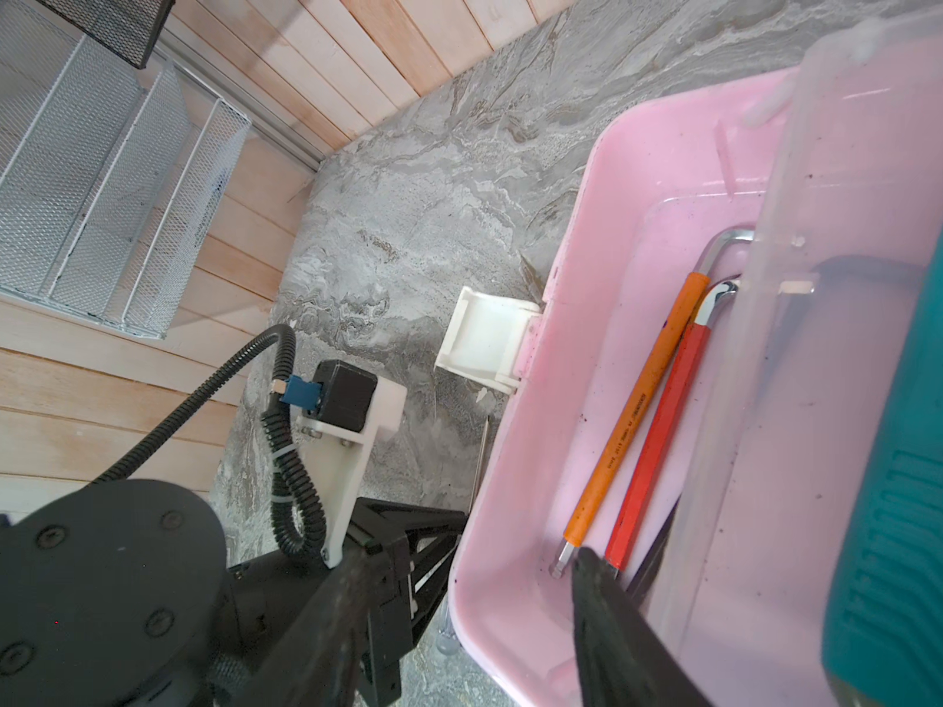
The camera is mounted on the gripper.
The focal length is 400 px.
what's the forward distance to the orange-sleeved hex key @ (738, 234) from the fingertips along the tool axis around 0.157 m
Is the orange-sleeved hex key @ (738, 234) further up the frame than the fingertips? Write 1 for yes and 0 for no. 1
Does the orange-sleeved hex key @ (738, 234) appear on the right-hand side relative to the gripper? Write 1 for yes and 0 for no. 1
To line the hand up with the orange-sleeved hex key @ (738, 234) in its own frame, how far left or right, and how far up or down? right 0.156 m and up 0.042 m
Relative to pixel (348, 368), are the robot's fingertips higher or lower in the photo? lower
